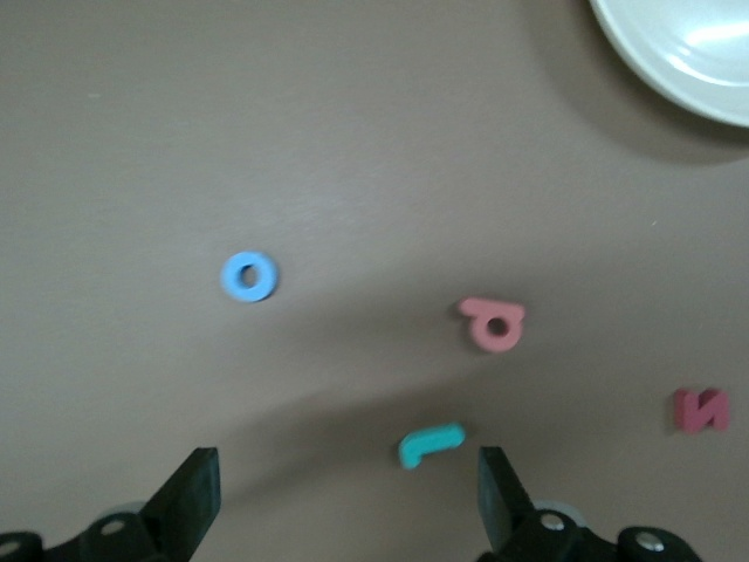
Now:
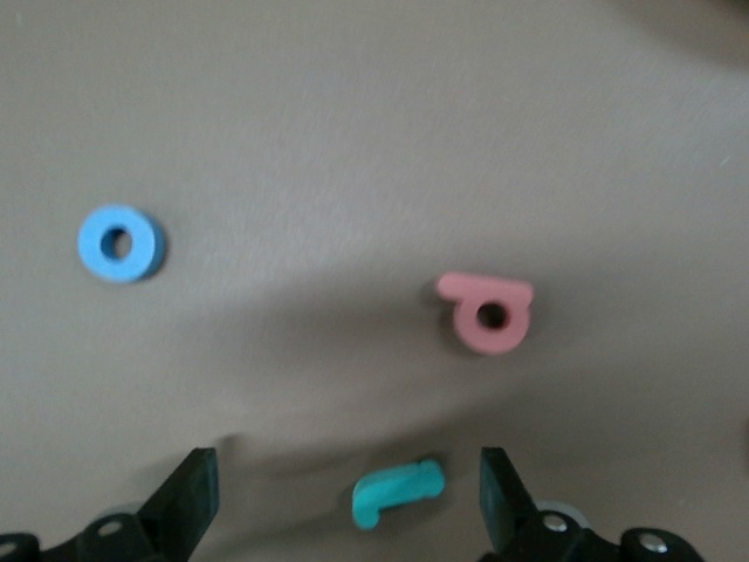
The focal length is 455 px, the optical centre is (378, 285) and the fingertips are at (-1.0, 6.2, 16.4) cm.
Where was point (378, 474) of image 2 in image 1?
[418, 432]
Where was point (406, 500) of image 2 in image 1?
[438, 448]
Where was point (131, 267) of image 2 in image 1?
[256, 291]
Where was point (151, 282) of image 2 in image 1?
[269, 301]
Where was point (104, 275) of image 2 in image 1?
[237, 297]
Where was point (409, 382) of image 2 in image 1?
[439, 370]
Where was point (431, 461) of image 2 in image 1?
[455, 423]
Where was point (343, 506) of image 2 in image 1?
[394, 453]
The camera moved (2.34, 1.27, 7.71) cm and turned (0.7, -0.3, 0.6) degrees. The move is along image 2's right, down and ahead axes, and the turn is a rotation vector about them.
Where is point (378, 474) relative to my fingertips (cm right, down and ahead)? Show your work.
Same point in image 1: (418, 432)
Lens distortion: small
Without the rotation = (418, 432) rotated by (-0.7, 0.3, -0.6) degrees = (422, 438)
Shift in x = 422 - 378 = 44 px
Pixels from centre = 422 - 378 = 44 px
Depth = (focal length × move right - pixels from centre × move ahead) / shift = (455 × 2.34 - 44 × 7.71) / 44 = (1064.7 - 339.24) / 44 = 725.46 / 44 = 16.5 cm
Right of the camera = (x - centre x) × depth / focal length = (378 - 378) × 16.5 / 455 = 0.0 cm
Down from the camera = (y - centre y) × depth / focal length = (474 - 285) × 16.5 / 455 = 6.9 cm
Offset = (right, down, depth) - fingertips = (0.0, 6.9, 16.5) - (-1.0, 6.2, 16.4) = (1.0, 0.7, 0.1) cm
Would closing now pinch that exact spot? yes
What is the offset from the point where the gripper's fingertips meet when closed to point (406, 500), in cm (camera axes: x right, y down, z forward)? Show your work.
Same point in image 1: (438, 448)
Lens distortion: small
Without the rotation = (438, 448) rotated by (-0.7, 0.3, -0.6) degrees = (442, 454)
Shift in y = 454 - 500 = -46 px
Pixels from centre = 454 - 285 = 169 px
Depth = (focal length × move down - pixels from centre × move ahead) / shift = (455 × 1.27 - 169 × 7.71) / (-46) = (577.85 - 1302.99) / (-46) = -725.14 / (-46) = 15.8 cm
Right of the camera = (x - centre x) × depth / focal length = (406 - 378) × 15.8 / 455 = 1.0 cm
Down from the camera = (y - centre y) × depth / focal length = (500 - 285) × 15.8 / 455 = 7.5 cm
Offset = (right, down, depth) - fingertips = (1.0, 7.5, 15.8) - (-1.0, 6.2, 16.4) = (2.0, 1.3, -0.6) cm
Would closing now pinch that exact spot? maybe
